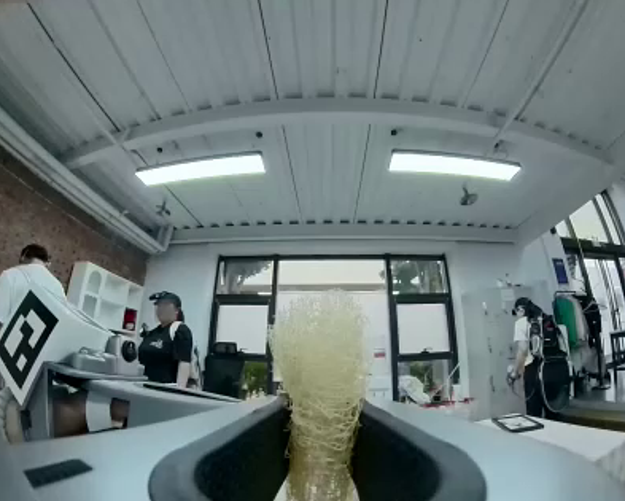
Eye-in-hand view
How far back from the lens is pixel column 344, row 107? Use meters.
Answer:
1.696 m
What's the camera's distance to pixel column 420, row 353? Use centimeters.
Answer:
298.5 cm
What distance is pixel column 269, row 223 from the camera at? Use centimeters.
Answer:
350.6 cm
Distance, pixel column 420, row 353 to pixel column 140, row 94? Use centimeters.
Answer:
423.5 cm
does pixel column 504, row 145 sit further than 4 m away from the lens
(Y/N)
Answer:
N
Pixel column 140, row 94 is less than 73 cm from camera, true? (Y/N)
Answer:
N
